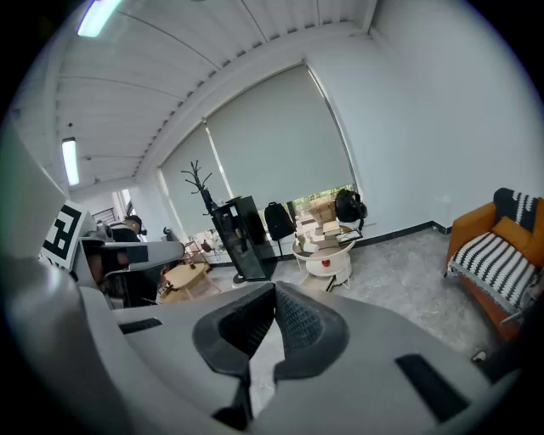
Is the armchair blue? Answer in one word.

No

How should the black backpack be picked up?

By its top handle or strap

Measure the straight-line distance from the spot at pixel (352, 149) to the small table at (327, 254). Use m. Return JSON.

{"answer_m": 1.24}

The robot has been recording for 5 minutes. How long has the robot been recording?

5 minutes

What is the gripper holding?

Nothing

